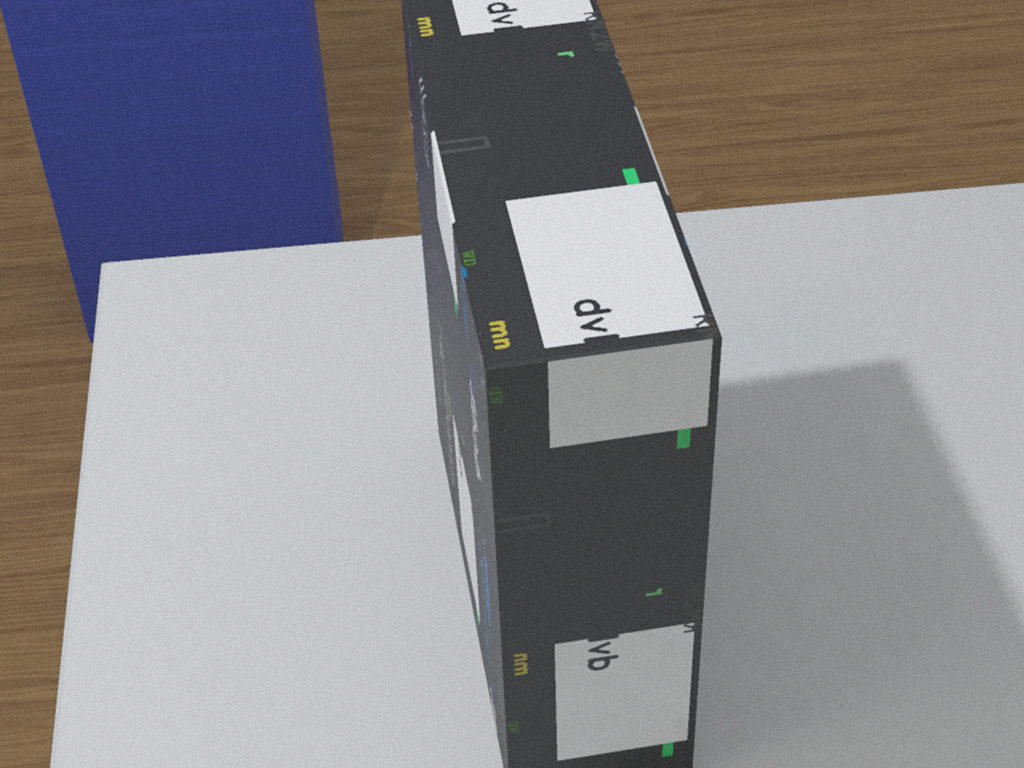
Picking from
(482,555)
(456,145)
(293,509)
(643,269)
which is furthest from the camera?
(293,509)

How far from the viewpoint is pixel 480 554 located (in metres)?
0.537

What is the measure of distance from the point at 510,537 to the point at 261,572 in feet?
0.606

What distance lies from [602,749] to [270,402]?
21.7cm

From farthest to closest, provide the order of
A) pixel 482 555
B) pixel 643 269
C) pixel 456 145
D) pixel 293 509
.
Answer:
pixel 293 509 > pixel 482 555 > pixel 456 145 > pixel 643 269

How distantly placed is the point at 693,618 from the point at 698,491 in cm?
5.4

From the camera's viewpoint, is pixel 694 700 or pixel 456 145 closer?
pixel 456 145

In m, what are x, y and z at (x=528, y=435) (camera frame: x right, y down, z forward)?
(0.004, 0.013, 0.446)

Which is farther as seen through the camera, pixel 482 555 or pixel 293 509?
pixel 293 509

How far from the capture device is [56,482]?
1.876m

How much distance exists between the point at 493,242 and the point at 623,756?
0.181 m

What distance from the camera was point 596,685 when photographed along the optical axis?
0.524 m

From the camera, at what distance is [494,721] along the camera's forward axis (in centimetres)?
58.2

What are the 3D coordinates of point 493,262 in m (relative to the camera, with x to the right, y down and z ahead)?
(-0.005, -0.031, 0.456)

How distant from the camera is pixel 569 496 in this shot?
0.465 metres

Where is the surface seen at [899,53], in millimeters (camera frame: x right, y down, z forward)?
(518, -442, 2391)

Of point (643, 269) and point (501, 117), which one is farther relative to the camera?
point (501, 117)

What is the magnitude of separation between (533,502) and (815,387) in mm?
254

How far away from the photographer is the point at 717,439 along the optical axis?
0.672 m

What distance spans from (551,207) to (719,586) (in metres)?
0.200

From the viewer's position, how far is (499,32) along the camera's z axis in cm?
53.1

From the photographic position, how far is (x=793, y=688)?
1.934ft

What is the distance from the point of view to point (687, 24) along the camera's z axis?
96.72 inches
